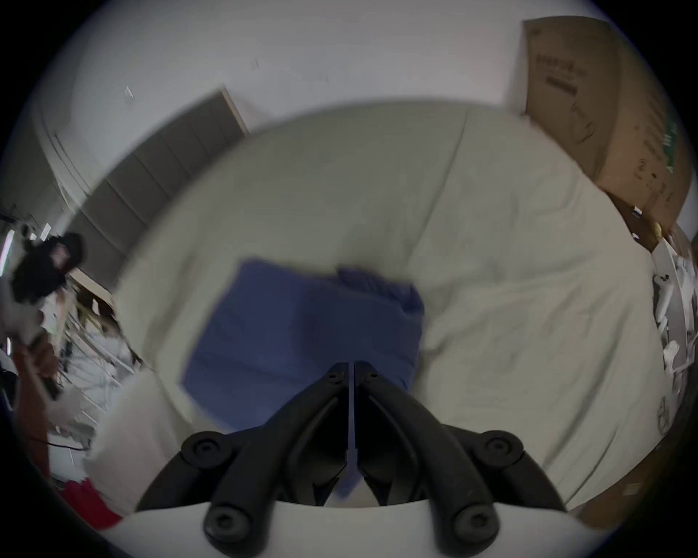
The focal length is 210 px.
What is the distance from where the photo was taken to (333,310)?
187mm

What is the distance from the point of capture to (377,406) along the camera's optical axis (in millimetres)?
69

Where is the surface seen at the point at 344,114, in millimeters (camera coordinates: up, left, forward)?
(501, 15, 499)

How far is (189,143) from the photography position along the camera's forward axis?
64.6 cm

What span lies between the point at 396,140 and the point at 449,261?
0.945 ft

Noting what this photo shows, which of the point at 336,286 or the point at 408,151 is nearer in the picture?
the point at 336,286

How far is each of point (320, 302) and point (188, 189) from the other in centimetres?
81.2

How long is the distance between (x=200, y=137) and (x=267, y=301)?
42.92 inches

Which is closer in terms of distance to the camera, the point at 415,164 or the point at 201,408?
the point at 201,408

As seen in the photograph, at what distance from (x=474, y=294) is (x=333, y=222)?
0.180 metres

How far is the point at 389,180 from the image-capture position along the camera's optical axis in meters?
0.271

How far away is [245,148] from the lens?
59.5 cm

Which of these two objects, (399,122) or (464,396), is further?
(399,122)

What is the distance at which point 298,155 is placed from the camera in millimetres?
397

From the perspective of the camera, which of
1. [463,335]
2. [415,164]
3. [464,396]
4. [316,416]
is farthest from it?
[415,164]

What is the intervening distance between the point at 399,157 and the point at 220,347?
378 mm

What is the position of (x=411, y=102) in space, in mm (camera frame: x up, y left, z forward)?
(548, -193, 464)

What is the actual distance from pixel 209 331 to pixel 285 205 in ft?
0.704

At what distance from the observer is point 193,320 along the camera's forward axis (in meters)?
0.236

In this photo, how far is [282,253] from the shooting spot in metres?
0.249

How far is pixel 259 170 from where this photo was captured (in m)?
0.417

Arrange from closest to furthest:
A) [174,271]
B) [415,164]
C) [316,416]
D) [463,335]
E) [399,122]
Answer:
[316,416]
[463,335]
[415,164]
[174,271]
[399,122]

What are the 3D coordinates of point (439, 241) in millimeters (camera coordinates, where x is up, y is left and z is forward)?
(40, -95, 201)
